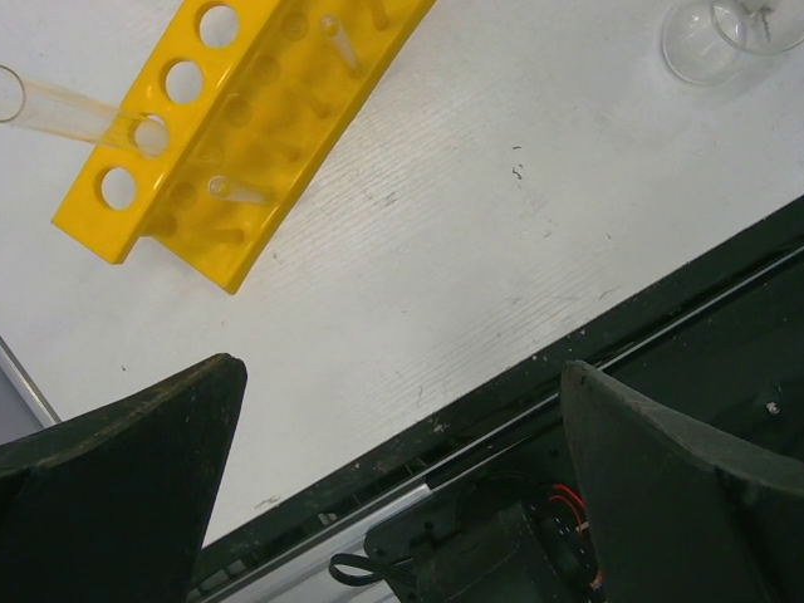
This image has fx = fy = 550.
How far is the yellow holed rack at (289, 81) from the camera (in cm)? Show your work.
Real span ≈ 11.4 cm
Edge pixels: (154, 51), (320, 165)
Span in the image = sqrt((320 - 154)^2 + (165 - 51)^2) = 201 px
Distance = focal length * real span / span in the image = 550 * 11.4 / 201 = 31.2 cm
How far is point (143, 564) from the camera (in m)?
0.097
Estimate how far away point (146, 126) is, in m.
0.257
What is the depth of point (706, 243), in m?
0.350
